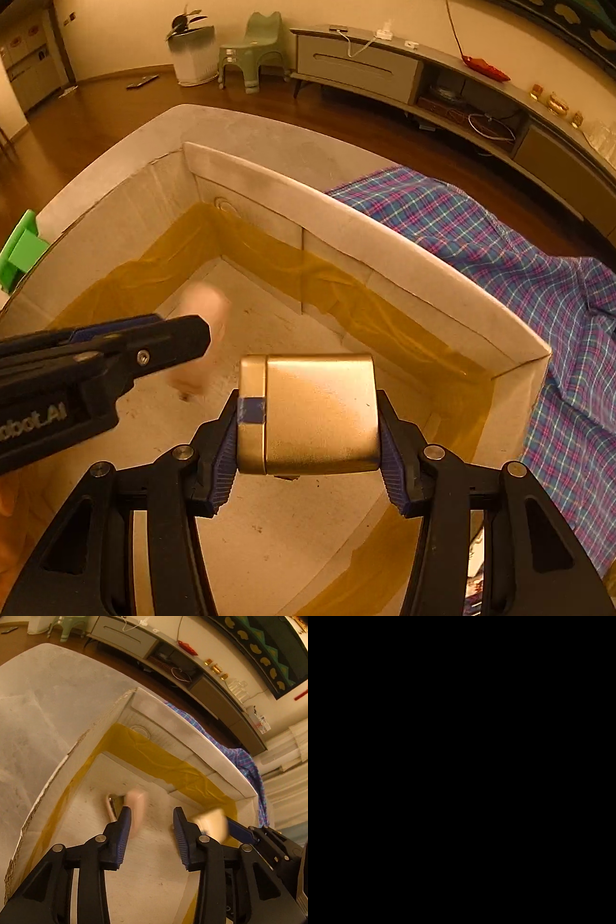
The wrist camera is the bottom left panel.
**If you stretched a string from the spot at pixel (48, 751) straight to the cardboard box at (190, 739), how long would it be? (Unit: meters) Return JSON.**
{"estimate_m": 0.179}

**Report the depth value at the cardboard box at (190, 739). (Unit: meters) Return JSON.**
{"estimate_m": 0.140}

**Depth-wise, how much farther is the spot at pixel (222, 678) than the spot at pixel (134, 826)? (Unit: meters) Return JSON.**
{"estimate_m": 1.038}

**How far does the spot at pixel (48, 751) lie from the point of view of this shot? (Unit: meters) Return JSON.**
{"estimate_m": 0.159}

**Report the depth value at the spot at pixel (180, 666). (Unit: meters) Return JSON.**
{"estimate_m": 1.217}

